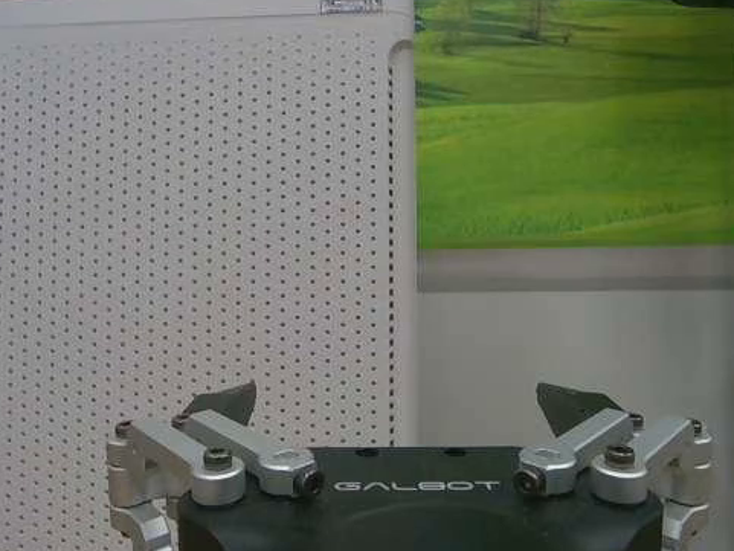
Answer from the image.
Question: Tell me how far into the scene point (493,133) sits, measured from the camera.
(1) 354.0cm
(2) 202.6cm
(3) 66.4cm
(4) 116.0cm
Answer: 4

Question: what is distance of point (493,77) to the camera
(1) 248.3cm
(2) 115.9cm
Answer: 2

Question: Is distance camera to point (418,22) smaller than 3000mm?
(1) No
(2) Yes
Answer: 2

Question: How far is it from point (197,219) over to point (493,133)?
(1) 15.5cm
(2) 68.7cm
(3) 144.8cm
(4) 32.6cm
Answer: 2

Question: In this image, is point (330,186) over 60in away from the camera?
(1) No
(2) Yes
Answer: 1

